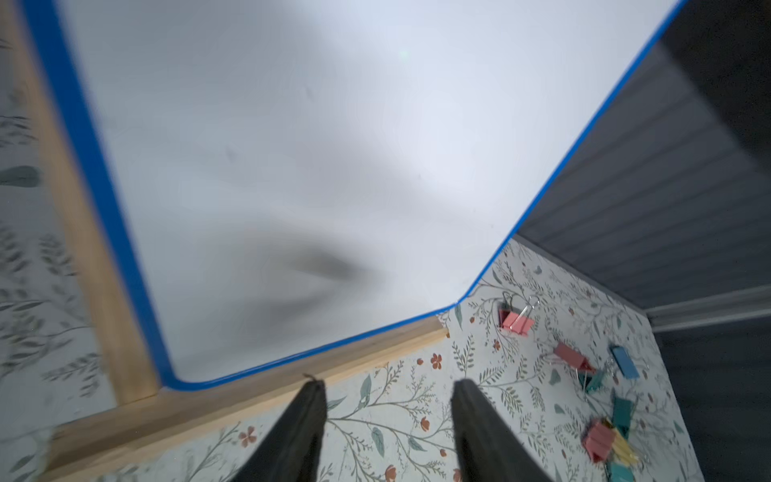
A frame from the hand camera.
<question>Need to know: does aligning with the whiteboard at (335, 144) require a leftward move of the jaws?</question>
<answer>yes</answer>
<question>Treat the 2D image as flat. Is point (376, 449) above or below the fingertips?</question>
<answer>below</answer>
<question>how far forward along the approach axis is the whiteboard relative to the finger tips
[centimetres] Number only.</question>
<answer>2.9</answer>
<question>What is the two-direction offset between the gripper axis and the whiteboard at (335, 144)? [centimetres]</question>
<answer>left by 1.6, up by 7.4</answer>
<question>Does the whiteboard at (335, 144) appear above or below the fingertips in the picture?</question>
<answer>above</answer>
